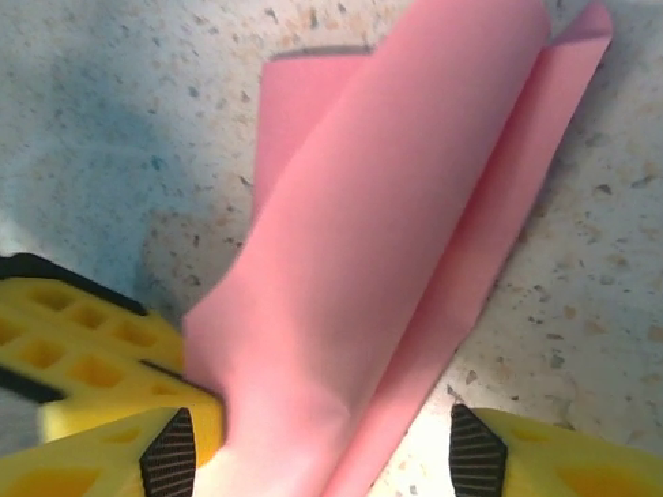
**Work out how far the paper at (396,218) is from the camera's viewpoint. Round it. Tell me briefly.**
Roughly 0.10 m.

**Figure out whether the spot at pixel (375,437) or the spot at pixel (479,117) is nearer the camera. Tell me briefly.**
The spot at pixel (479,117) is closer to the camera.

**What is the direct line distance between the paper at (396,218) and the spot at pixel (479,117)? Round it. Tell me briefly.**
Around 0.02 m.

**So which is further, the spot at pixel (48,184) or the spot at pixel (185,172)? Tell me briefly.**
That would be the spot at pixel (48,184).

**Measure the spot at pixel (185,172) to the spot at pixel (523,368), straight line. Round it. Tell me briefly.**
Close to 0.10 m.

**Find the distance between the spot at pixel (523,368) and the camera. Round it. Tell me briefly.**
Roughly 0.10 m.

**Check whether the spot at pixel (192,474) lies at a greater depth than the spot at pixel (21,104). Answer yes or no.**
No.

